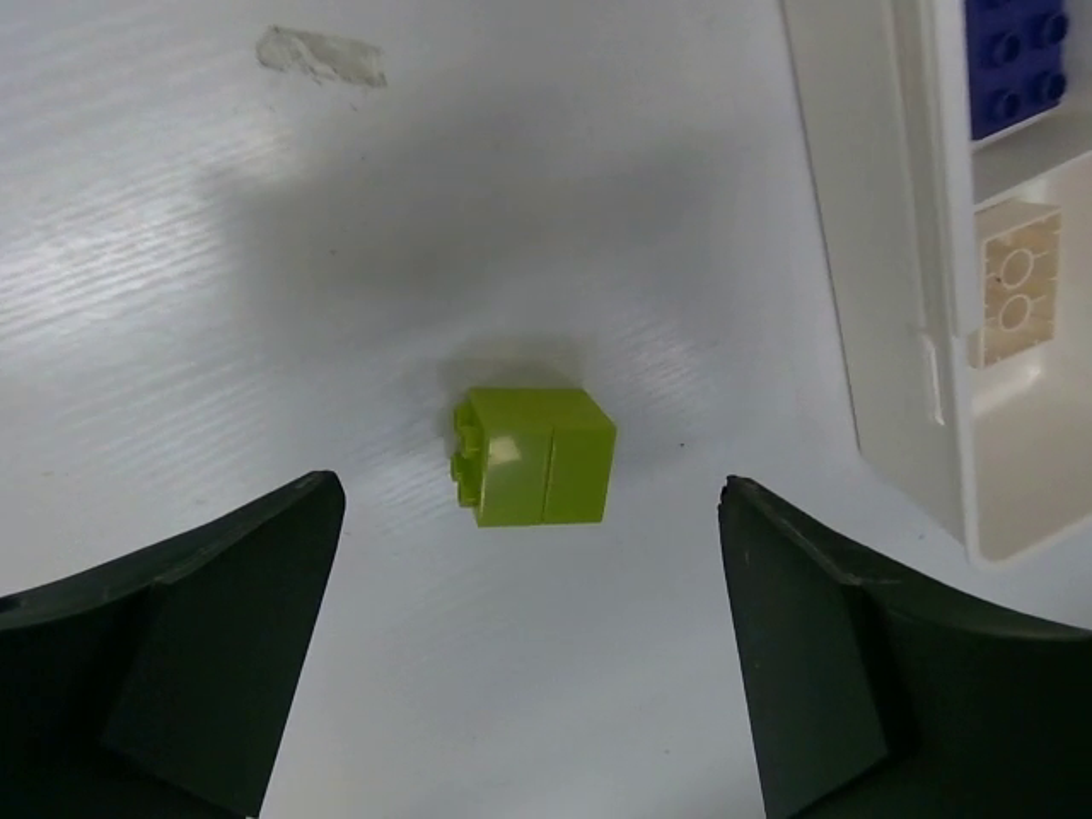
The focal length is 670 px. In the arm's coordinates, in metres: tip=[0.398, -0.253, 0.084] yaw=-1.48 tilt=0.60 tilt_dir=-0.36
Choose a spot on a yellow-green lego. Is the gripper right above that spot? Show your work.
Yellow-green lego: pixel (533, 456)
Spot straight below the gripper: (484, 427)
Error right in the image: about 0.012 m
Error up in the image: about -0.008 m
Image right, in the arm's axes = (cos(yaw), sin(yaw)) = (cos(-1.48), sin(-1.48)) = (0.091, -0.996)
Image up, in the arm's axes = (-sin(yaw), cos(yaw)) = (0.996, 0.091)
Move = error right * image right + error up * image up = 0.012 * (0.091, -0.996) + (-0.008) * (0.996, 0.091) = (-0.007, -0.013) m
New position = tip + move = (0.398, -0.253) + (-0.007, -0.013) = (0.391, -0.266) m
Length of the move = sqrt((-0.007)^2 + (-0.013)^2) = 0.015 m
Lined up (within 0.02 m)? 0.015 < 0.02, so yes
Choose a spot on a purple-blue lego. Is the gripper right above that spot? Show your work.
Purple-blue lego: pixel (1014, 34)
Spot straight below the gripper: (484, 427)
Error right in the image: about 0.160 m
Error up in the image: about 0.104 m
Image right, in the arm's axes = (cos(yaw), sin(yaw)) = (cos(-1.48), sin(-1.48)) = (0.091, -0.996)
Image up, in the arm's axes = (-sin(yaw), cos(yaw)) = (0.996, 0.091)
Move = error right * image right + error up * image up = 0.160 * (0.091, -0.996) + 0.104 * (0.996, 0.091) = (0.118, -0.150) m
New position = tip + move = (0.398, -0.253) + (0.118, -0.150) = (0.516, -0.403) m
Length of the move = sqrt(0.118^2 + (-0.150)^2) = 0.191 m
Lined up (within 0.02 m)? 0.191 >= 0.02, so no
